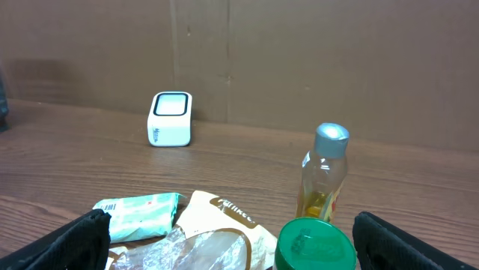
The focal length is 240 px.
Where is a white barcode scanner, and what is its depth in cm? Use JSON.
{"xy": [170, 111], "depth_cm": 52.6}
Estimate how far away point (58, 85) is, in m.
0.75
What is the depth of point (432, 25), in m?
0.46
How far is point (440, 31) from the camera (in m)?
0.46
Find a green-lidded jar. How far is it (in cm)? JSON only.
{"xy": [315, 247], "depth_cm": 20.6}
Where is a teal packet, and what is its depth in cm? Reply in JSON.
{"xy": [142, 214], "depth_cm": 31.2}
